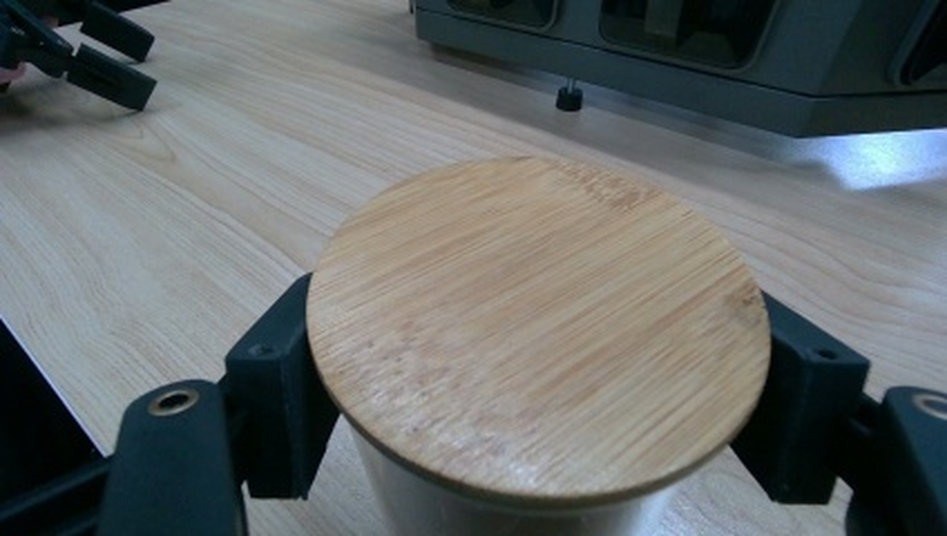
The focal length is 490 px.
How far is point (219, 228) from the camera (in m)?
0.221
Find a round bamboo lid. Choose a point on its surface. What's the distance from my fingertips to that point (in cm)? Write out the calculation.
Where the fingertips would meet: pixel (510, 295), depth ≈ 11.2 cm
Round bamboo lid: pixel (541, 327), depth ≈ 7.0 cm
Ahead = object depth - fingertip depth = 7.0 - 11.2 = -4.2 cm
Right of the fingertips ≈ 0.1 cm
Down from the fingertips ≈ 0.2 cm
Straight-line distance = √(ahead² + right² + down²) = √((-4.2)² + 0.1² + 0.2²) = 4.2 cm
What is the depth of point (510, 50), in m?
0.307
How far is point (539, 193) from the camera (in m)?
0.093
